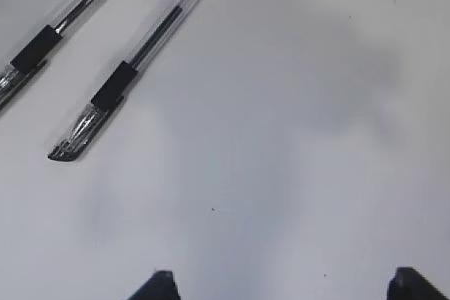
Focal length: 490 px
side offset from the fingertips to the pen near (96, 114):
10.0 cm left
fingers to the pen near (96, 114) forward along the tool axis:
17.1 cm
